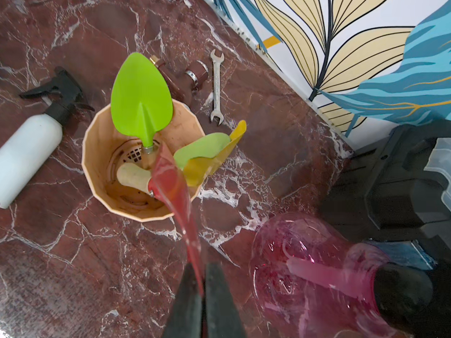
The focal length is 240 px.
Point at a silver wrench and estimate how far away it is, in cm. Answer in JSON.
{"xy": [216, 87], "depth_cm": 46.1}
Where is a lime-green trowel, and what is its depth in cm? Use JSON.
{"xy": [141, 99], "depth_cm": 28.0}
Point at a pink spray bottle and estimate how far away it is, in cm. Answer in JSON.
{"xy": [310, 275], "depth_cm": 29.5}
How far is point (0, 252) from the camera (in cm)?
30.0
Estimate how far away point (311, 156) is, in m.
0.48
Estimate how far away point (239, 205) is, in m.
0.41
